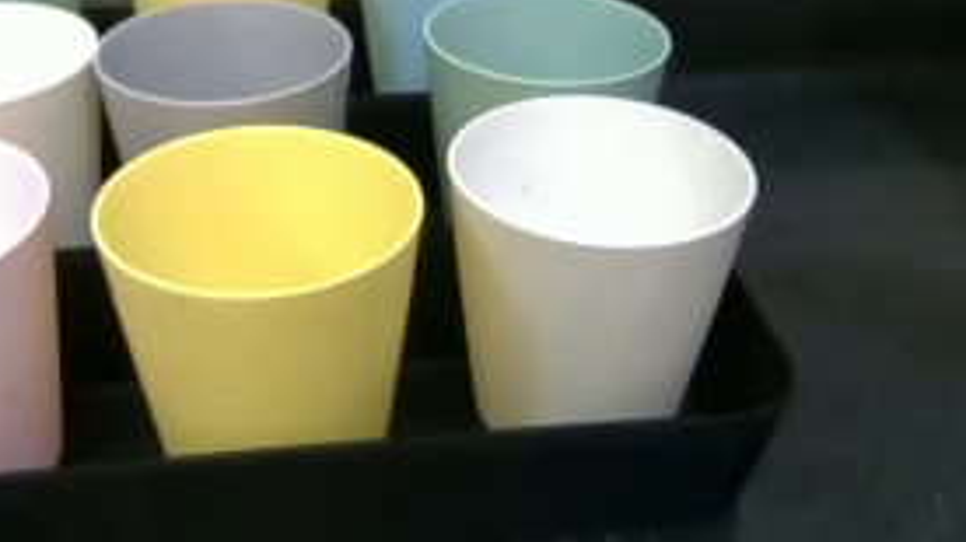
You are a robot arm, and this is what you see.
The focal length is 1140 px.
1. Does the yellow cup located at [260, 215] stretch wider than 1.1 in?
yes
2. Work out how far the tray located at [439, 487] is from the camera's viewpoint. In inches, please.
10.9 in
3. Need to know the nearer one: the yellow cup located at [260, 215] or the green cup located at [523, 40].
the yellow cup
